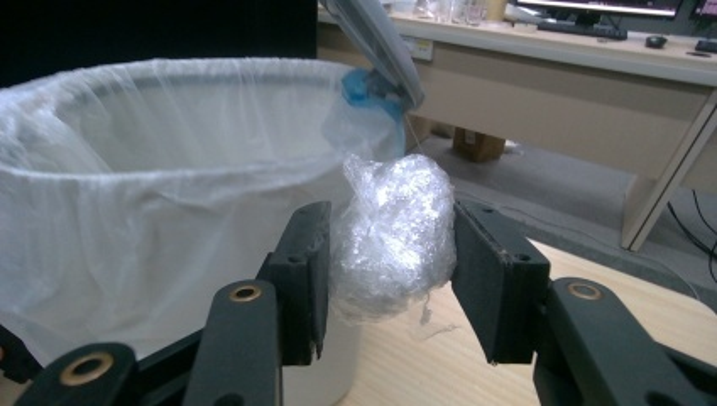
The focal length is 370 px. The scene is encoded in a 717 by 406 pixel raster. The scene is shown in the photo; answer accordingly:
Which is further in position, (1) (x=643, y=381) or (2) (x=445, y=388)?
(2) (x=445, y=388)

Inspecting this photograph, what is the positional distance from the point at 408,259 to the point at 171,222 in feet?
0.35

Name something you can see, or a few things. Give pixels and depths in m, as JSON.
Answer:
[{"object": "translucent bag", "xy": [136, 195], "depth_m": 0.141}]

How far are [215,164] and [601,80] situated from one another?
54.61 inches

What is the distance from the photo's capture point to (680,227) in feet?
5.19

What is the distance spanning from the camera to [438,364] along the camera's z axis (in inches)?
13.56

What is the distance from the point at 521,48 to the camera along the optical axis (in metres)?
1.31

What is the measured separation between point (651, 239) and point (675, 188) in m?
0.32

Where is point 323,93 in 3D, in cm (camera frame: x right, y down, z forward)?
(-2.7, -8.7, 29.5)

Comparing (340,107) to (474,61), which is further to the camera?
(474,61)

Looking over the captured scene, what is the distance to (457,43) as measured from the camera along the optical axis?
1.42 meters

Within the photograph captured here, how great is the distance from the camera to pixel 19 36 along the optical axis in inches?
29.20

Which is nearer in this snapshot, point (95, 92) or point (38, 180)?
point (38, 180)

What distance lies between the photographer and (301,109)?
309 mm

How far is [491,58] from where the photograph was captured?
4.586 ft

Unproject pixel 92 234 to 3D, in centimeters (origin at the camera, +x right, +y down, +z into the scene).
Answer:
(-10.7, 1.3, 14.7)

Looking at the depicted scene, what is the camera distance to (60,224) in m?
0.14

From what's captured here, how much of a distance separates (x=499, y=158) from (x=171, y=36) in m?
1.66
